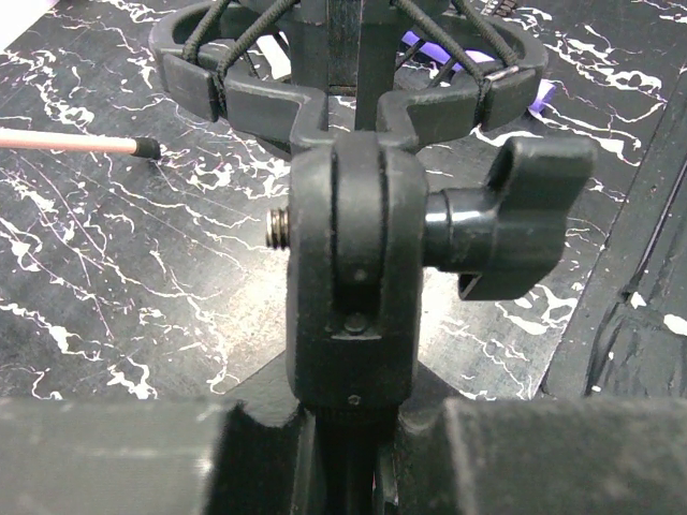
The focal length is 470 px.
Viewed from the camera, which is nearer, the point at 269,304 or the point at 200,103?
the point at 200,103

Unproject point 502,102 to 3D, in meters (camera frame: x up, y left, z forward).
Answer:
(0.031, -0.032, 0.092)

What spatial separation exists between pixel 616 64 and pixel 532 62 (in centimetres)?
40.5

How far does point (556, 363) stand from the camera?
0.32m

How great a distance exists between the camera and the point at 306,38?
0.11 m

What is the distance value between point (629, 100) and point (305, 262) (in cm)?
44.6

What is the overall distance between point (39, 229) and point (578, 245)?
476mm

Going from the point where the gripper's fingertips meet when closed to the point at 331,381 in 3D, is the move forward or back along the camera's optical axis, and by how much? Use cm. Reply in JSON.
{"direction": "back", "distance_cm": 8.2}

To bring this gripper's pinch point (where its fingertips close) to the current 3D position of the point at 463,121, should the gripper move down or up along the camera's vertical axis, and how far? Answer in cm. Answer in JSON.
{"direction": "up", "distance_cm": 4.5}

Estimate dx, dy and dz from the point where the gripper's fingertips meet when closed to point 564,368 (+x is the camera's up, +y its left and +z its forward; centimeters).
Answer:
(-5.8, -15.1, 16.6)

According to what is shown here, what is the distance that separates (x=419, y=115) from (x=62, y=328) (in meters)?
0.41

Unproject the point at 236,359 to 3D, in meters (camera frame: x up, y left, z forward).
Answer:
(-0.078, 0.081, 0.354)

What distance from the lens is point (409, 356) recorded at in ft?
0.22

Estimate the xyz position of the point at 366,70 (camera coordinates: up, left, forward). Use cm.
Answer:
(4.6, -0.6, 11.4)

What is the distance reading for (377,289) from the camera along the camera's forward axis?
6.1cm

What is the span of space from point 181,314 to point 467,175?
10.36 inches

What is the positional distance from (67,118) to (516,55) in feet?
1.75

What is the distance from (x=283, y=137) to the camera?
9.1cm

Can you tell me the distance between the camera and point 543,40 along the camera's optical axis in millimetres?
442

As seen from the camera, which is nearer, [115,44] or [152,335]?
[152,335]

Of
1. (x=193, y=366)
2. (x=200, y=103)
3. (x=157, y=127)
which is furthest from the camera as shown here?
(x=157, y=127)

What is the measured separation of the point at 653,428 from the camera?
0.105ft

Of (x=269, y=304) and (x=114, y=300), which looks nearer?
(x=269, y=304)

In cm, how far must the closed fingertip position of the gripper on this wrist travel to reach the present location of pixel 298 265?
9.3

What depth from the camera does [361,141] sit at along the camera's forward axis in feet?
0.21

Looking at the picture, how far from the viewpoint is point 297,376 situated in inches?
2.64

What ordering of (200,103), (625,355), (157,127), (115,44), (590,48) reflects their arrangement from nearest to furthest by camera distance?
(200,103) < (625,355) < (590,48) < (157,127) < (115,44)
